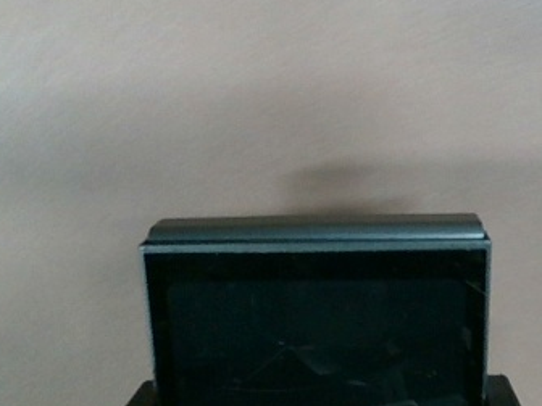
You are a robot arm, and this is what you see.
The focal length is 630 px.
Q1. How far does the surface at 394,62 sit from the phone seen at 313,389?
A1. Around 88 mm, point to point.

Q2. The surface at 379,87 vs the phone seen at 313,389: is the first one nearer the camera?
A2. no

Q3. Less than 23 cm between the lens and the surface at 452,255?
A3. yes

